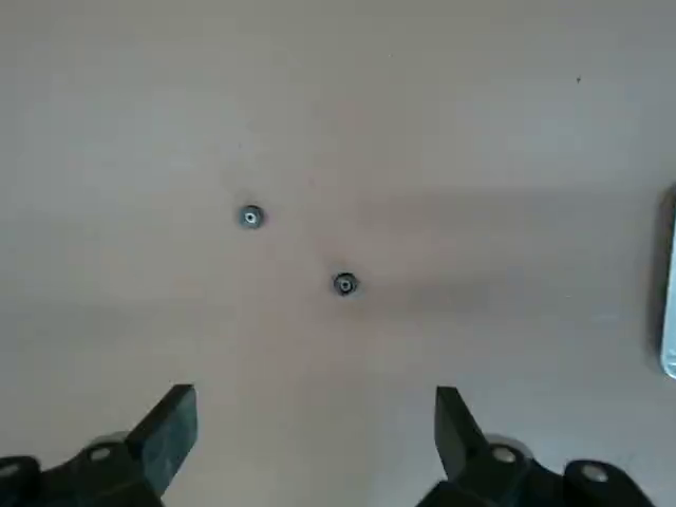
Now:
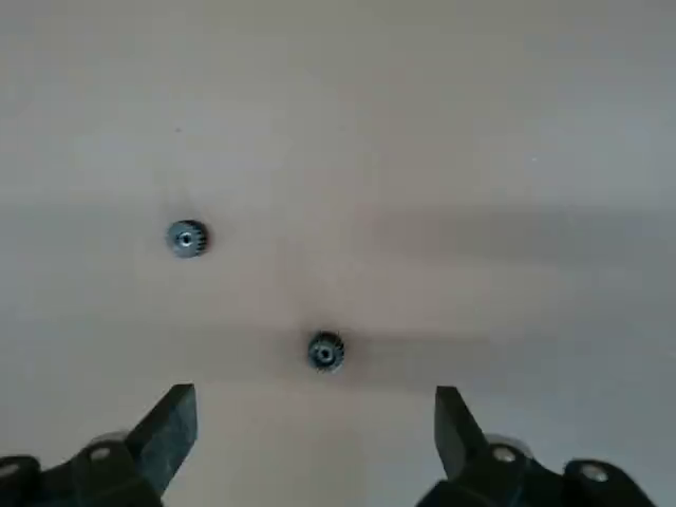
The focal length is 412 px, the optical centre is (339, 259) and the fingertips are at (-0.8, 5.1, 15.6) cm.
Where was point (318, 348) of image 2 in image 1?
[340, 281]
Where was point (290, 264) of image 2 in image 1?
[320, 230]
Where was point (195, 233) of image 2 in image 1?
[257, 214]
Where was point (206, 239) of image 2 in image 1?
[262, 216]
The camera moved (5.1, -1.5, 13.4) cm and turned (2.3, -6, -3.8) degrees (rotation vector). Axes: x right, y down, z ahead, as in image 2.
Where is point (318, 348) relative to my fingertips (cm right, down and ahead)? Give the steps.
In image 1: (340, 281)
Lens distortion: small
With the camera's turn undone = (340, 281) rotated by (-2.3, 6, 3.8) degrees = (381, 299)
Shift in x = 381 - 318 = 63 px
Pixels from centre = 381 - 339 = 42 px
Depth = (focal length * move right - pixels from centre * move ahead) / shift = (412 * 5.1 - 42 * 13.4) / 63 = (2101.2 - 562.8) / 63 = 1538.4 / 63 = 24.4 cm
Right of the camera = (x - centre x) * depth / focal length = (318 - 339) * 24.4 / 412 = -1.2 cm
Down from the camera = (y - centre y) * depth / focal length = (348 - 259) * 24.4 / 412 = 5.3 cm
Offset = (right, down, depth) - fingertips = (-1.2, 5.3, 24.4) - (-0.8, 5.1, 15.6) = (-0.4, 0.2, 8.8) cm
If I closed now, would that point be between the fingertips? no
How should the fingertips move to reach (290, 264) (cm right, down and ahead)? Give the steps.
In image 1: (320, 230)
Lens distortion: small
With the camera's turn undone = (320, 230) rotated by (-2.3, 6, 3.8) degrees = (365, 247)
Shift in x = 365 - 290 = 75 px
Pixels from centre = 365 - 339 = 26 px
Depth = (focal length * move right - pixels from centre * move ahead) / shift = (412 * 5.1 - 26 * 13.4) / 75 = (2101.2 - 348.4) / 75 = 1752.8 / 75 = 23.4 cm
Right of the camera = (x - centre x) * depth / focal length = (290 - 339) * 23.4 / 412 = -2.8 cm
Down from the camera = (y - centre y) * depth / focal length = (264 - 259) * 23.4 / 412 = 0.3 cm
Offset = (right, down, depth) - fingertips = (-2.8, 0.3, 23.4) - (-0.8, 5.1, 15.6) = (-2.0, -4.8, 7.8) cm
If I closed now, would that point be between the fingertips? no
